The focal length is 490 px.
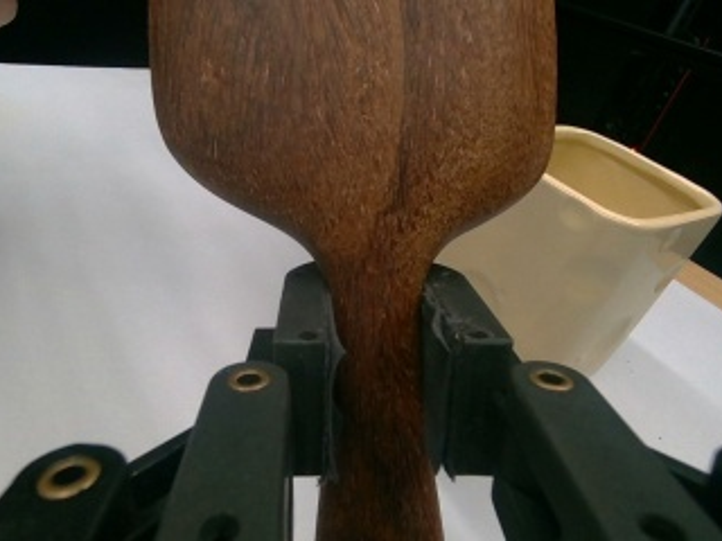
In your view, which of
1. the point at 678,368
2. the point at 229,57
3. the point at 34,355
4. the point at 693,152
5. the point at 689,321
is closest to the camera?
the point at 229,57

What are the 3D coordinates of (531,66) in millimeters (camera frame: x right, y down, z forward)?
(27, -33, 80)

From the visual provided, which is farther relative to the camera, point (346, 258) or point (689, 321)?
point (689, 321)

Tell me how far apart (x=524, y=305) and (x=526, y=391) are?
145mm

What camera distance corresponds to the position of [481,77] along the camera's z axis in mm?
79

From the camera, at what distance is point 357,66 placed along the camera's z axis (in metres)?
0.077

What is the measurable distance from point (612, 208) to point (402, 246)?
0.659 ft

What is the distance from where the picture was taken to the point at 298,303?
81 mm

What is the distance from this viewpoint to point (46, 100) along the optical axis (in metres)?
0.384

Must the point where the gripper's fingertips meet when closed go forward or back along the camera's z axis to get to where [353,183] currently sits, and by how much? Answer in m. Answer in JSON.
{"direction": "back", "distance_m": 0.032}

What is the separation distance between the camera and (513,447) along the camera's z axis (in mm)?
70

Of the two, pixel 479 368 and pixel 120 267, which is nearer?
pixel 479 368

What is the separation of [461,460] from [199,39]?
7.4cm

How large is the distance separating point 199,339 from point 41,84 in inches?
13.03

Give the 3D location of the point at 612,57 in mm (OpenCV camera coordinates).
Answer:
(711, -606, 1432)

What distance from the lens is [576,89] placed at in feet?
5.045

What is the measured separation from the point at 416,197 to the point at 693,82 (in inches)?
75.27

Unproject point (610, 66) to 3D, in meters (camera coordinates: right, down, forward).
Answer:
(0.712, -0.586, 1.448)

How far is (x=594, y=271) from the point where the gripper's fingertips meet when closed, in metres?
0.112

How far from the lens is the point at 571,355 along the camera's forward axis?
8.43 inches

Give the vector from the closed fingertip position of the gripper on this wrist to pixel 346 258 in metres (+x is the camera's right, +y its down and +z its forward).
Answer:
(-0.004, -0.009, -0.030)

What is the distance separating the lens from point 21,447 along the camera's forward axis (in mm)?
169

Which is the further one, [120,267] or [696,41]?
[696,41]

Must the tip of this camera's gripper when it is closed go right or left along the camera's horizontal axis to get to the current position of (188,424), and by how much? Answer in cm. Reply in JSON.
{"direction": "left", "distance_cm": 7.1}

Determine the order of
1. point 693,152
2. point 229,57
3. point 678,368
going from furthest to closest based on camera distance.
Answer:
point 693,152, point 678,368, point 229,57

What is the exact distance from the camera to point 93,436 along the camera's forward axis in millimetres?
179

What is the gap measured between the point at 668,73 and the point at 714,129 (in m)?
0.286
